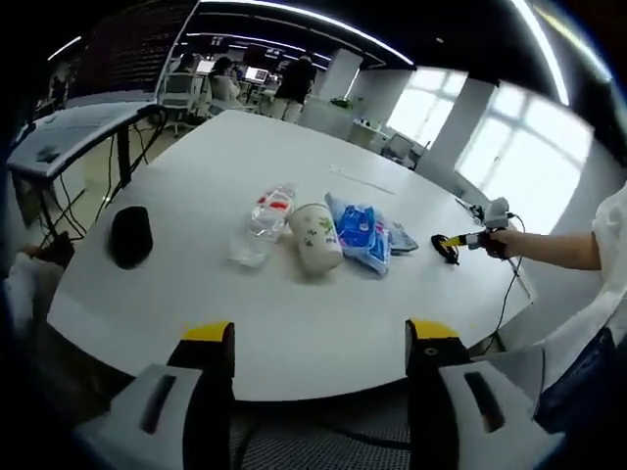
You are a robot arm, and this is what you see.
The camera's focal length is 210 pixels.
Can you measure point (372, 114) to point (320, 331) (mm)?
5753 mm.

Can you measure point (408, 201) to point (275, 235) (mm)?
624 mm.

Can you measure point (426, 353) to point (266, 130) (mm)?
873 mm.

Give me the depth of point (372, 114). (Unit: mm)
4732 mm.

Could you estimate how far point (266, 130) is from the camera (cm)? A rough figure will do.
76 cm.

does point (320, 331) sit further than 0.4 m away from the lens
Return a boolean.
False

